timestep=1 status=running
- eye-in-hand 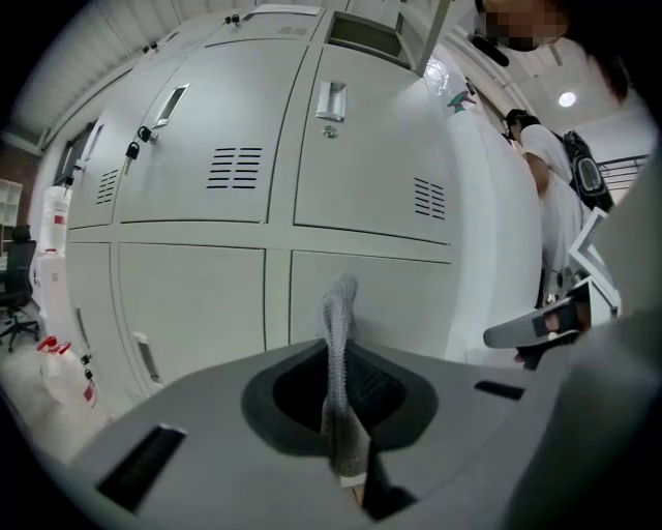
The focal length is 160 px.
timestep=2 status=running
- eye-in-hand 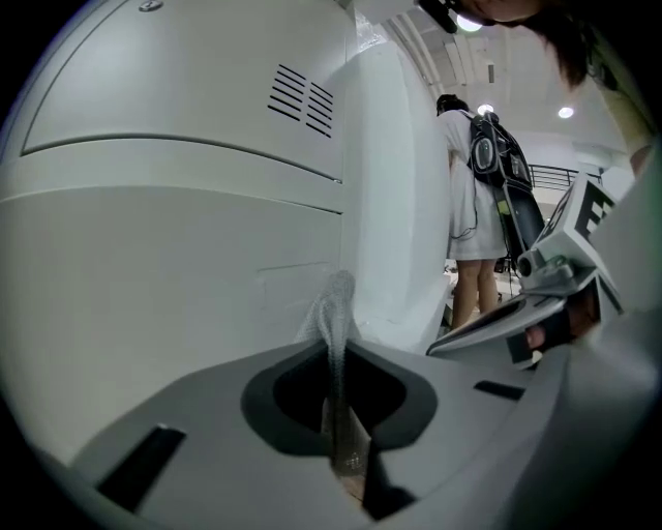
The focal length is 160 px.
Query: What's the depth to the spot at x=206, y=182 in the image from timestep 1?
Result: 14.9 cm
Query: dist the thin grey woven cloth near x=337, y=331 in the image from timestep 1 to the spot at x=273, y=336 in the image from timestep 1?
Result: 12.2 cm
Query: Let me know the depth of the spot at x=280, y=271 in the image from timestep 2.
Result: 10.5 cm
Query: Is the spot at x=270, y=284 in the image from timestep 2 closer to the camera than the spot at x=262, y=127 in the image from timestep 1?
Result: Yes
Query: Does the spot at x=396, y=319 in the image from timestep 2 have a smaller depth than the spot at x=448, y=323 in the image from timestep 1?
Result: Yes
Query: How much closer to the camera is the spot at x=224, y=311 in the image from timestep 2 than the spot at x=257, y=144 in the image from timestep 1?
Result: 8.2 cm
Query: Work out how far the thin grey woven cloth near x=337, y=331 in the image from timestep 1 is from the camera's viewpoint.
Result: 9.6 cm
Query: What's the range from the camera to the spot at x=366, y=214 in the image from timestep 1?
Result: 19.6 cm
